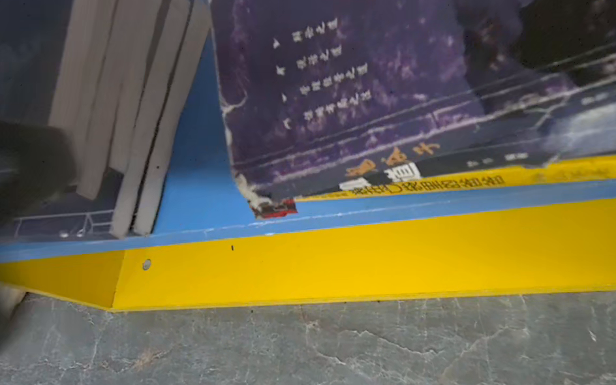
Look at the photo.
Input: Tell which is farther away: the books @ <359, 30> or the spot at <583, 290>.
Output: The spot at <583, 290>
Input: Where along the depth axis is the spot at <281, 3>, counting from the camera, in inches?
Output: 5.5 in
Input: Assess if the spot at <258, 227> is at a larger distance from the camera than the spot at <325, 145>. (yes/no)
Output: Yes
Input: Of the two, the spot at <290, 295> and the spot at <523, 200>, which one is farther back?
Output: The spot at <290, 295>
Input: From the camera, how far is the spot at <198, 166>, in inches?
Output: 9.2 in
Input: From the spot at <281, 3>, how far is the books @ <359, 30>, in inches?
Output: 1.1 in
